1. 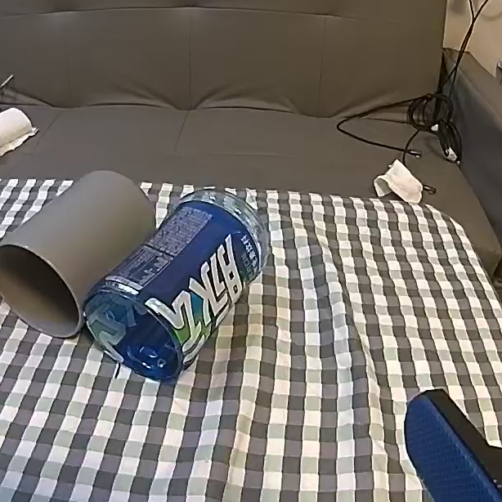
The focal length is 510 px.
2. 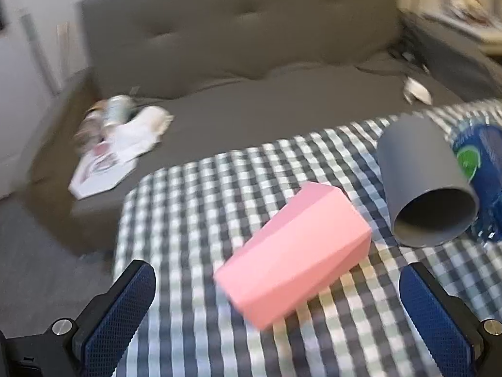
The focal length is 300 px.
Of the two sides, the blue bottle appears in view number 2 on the right.
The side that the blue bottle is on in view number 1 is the left.
